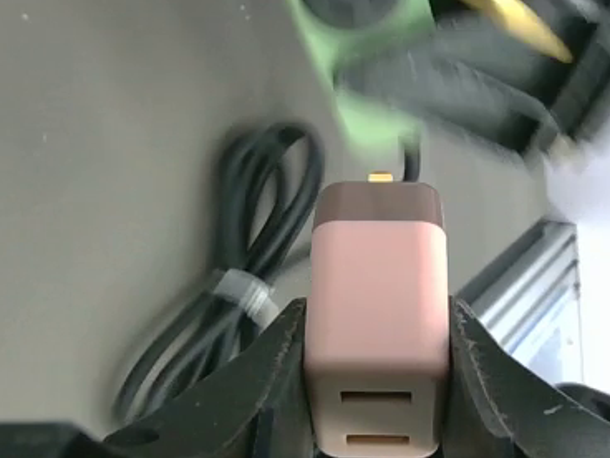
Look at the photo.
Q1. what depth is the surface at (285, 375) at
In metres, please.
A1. 0.106 m

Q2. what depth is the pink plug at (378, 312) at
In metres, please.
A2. 0.111 m

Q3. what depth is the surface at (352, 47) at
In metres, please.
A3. 0.228 m

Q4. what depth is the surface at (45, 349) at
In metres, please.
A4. 0.275 m

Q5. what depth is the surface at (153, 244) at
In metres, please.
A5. 0.306 m

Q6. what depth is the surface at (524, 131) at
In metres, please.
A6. 0.239 m

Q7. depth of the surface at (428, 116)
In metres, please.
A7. 0.237 m

